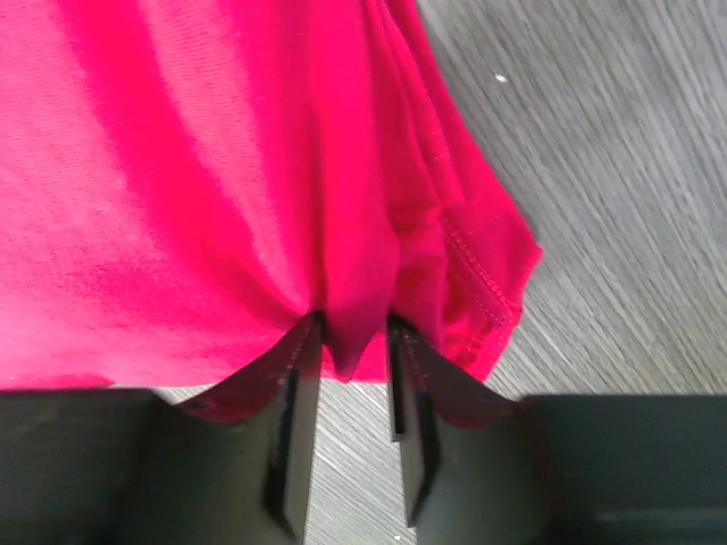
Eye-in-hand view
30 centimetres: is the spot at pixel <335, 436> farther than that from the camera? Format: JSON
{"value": false}
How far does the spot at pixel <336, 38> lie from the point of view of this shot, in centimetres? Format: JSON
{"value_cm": 10.4}
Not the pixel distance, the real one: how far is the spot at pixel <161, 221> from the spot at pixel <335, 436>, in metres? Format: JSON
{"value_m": 0.123}
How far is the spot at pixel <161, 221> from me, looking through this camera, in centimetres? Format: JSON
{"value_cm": 12.9}
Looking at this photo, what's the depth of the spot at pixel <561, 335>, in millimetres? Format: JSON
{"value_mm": 158}
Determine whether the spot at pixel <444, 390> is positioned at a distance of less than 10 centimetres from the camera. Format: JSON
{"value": true}
